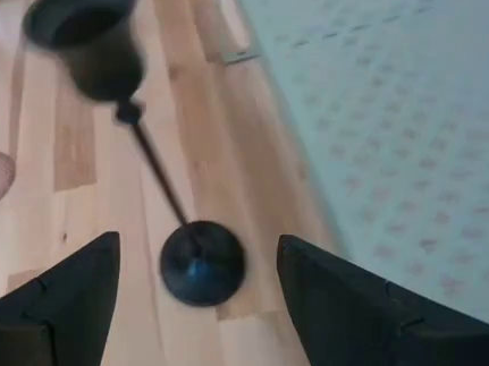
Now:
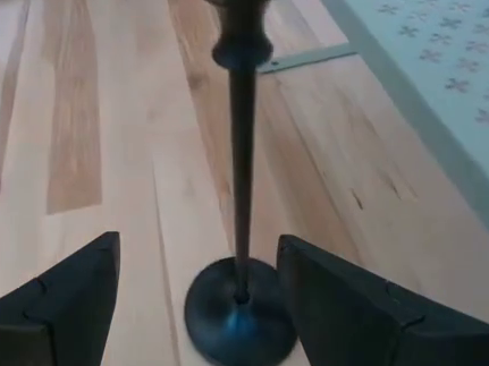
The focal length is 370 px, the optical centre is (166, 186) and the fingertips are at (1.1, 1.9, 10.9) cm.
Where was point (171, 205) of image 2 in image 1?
[152, 182]
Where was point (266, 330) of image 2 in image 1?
[217, 273]
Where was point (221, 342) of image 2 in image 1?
[186, 285]
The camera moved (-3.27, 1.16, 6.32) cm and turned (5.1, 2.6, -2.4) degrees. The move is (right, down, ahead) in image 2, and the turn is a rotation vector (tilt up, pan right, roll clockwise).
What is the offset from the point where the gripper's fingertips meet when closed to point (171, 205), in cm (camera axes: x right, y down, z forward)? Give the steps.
Same point in image 1: (152, 182)
Lens distortion: small
With the camera's turn undone = (152, 182) rotated by (-5.1, -2.6, 2.4) degrees = (135, 214)
Disparity in x = 135 - 171 = -36 px
Pixels from centre = 135 - 166 = -31 px
Depth = (focal length * move right - pixels from centre * move ahead) / disparity = (370 * (-3.27) - (-31) * 6.32) / (-36) = (-1209.9 - (-195.92)) / (-36) = -1013.98 / (-36) = 28.2 cm
Right of the camera = (x - centre x) * depth / focal length = (171 - 166) * 28.2 / 370 = 0.4 cm
Down from the camera = (y - centre y) * depth / focal length = (205 - 186) * 28.2 / 370 = 1.4 cm
Offset = (right, down, depth) - fingertips = (0.4, 1.4, 28.2) - (1.1, 1.9, 10.9) = (-0.7, -0.5, 17.3) cm
Would closing now pinch that exact spot? no
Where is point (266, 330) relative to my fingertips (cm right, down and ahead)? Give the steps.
Same point in image 1: (217, 273)
Lens distortion: small
With the camera's turn undone = (217, 273) rotated by (-5.1, -2.6, 2.4) degrees = (197, 310)
Disparity in x = 197 - 266 = -69 px
Pixels from centre = 197 - 166 = 31 px
Depth = (focal length * move right - pixels from centre * move ahead) / disparity = (370 * (-3.27) - 31 * 6.32) / (-69) = (-1209.9 - 195.92) / (-69) = -1405.82 / (-69) = 20.4 cm
Right of the camera = (x - centre x) * depth / focal length = (266 - 166) * 20.4 / 370 = 5.5 cm
Down from the camera = (y - centre y) * depth / focal length = (330 - 186) * 20.4 / 370 = 7.9 cm
Offset = (right, down, depth) - fingertips = (5.5, 7.9, 20.4) - (1.1, 1.9, 10.9) = (4.4, 6.0, 9.5) cm
Would closing now pinch that exact spot? no
